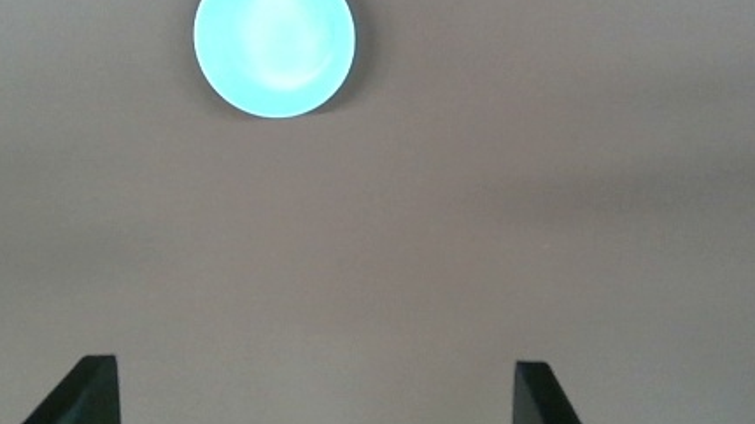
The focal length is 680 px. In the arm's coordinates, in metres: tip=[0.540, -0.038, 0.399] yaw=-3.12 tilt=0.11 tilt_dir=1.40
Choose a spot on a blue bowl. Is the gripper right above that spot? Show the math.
Blue bowl: pixel (274, 39)
Spot straight below the gripper: (359, 90)
Gap right in the picture ≈ -0.068 m
Gap up in the picture ≈ 0.042 m
Picture right, in the arm's axes = (cos(yaw), sin(yaw)) = (cos(-3.12), sin(-3.12)) = (-1.000, -0.022)
Picture up, in the arm's axes = (-sin(yaw), cos(yaw)) = (0.022, -1.000)
Move = gap right × picture right + gap up × picture up = -0.068 × (-1.000, -0.022) + 0.042 × (0.022, -1.000) = (0.069, -0.041) m
Goal = tip + move = (0.540, -0.038) + (0.069, -0.041) = (0.609, -0.079) m
Length of the move = √(0.069² + (-0.041)²) = 0.080 m
Lined up (within 0.02 m)? 0.080 ≥ 0.02, so no
